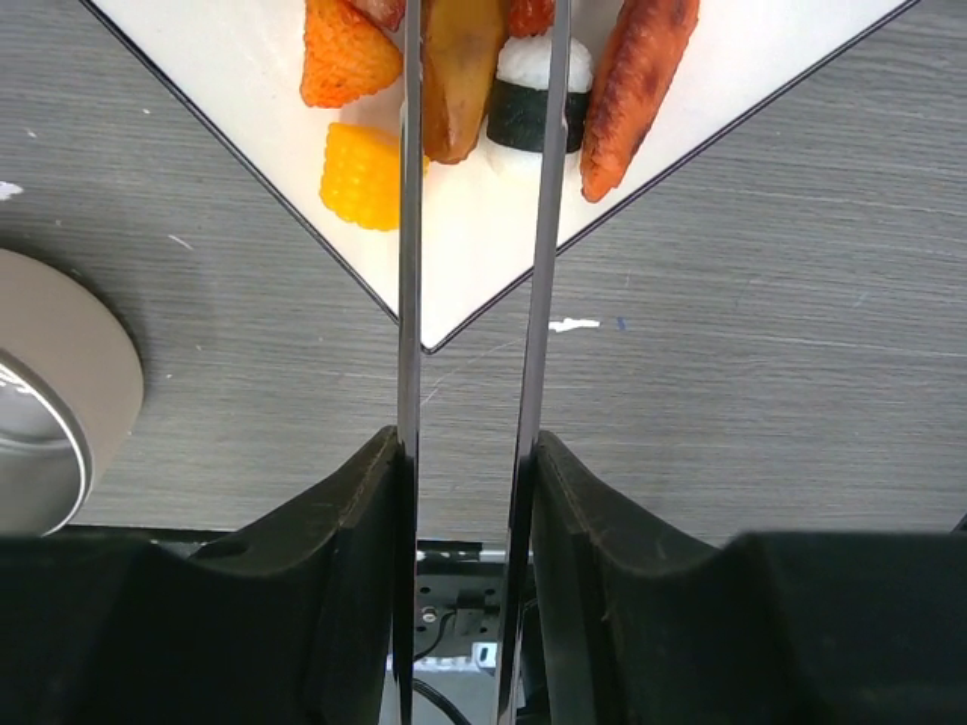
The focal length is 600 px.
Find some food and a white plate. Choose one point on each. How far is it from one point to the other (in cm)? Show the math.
Food: pixel (645, 46), depth ~ 17.4 cm
White plate: pixel (227, 53), depth ~ 19.5 cm
Offset in the image plane ~ 13.3 cm
Depth offset = 19.5 - 17.4 = 2.1 cm
Distance = sqrt(offset in the image plane**2 + depth offset**2) = sqrt(13.3**2 + 2.1**2) = 13.5 cm
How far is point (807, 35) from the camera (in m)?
0.197
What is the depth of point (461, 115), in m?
0.200
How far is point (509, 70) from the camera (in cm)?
18.9
